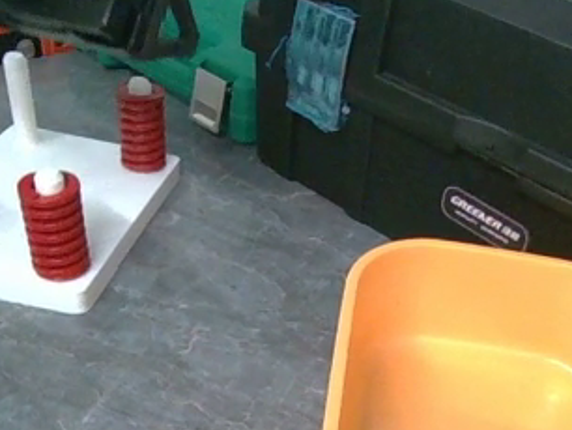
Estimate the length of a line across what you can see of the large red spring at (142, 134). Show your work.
True span ≈ 6.0 cm
Edges: (139, 77), (145, 170)
Span in pixels = √((145 − 139)² + (170 − 77)²) = 93 px
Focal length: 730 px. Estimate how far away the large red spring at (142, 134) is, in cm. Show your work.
Distance = focal length × true span ÷ span in pixels = 730 × 6.0 ÷ 93 = 47.1 cm
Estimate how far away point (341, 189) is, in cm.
49.8
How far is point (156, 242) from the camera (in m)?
0.45
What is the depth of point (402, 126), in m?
0.43
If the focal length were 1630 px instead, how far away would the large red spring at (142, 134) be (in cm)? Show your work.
Distance = focal length × true span ÷ span in pixels = 1630 × 6.0 ÷ 93 = 105.2 cm
